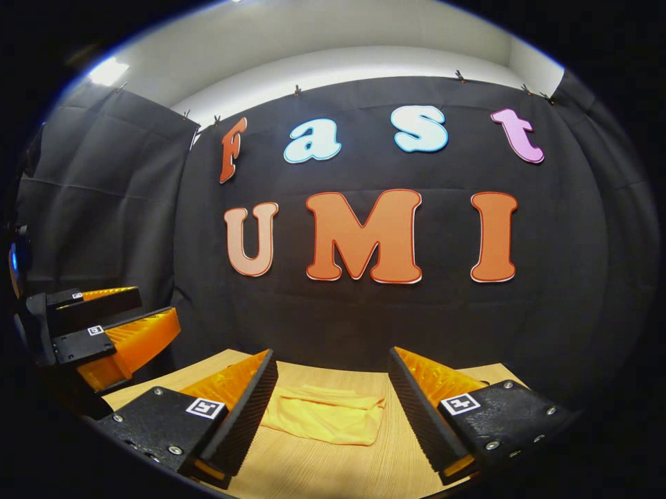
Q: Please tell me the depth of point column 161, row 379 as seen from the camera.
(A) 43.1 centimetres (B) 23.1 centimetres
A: A
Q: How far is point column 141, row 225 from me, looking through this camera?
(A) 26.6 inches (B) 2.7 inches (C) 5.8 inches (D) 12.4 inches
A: A
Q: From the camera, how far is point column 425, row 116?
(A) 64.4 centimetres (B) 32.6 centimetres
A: A
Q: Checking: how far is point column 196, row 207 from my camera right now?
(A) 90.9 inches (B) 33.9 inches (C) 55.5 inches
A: B
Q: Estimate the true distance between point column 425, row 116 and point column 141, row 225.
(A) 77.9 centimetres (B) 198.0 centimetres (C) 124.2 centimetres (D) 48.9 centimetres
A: C
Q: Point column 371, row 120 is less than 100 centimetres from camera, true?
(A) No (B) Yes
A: B
